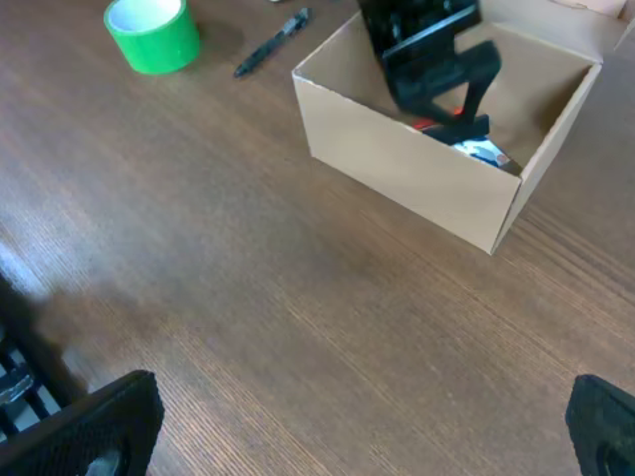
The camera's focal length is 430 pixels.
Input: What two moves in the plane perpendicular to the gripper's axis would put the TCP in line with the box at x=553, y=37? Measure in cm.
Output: The in-plane displacement from the gripper axis to the box at x=553, y=37 amounts to 14.7cm to the right and 7.2cm up.
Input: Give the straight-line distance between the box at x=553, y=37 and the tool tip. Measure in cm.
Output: Measured at the fingertips, my distance to the box at x=553, y=37 is 34.6cm.
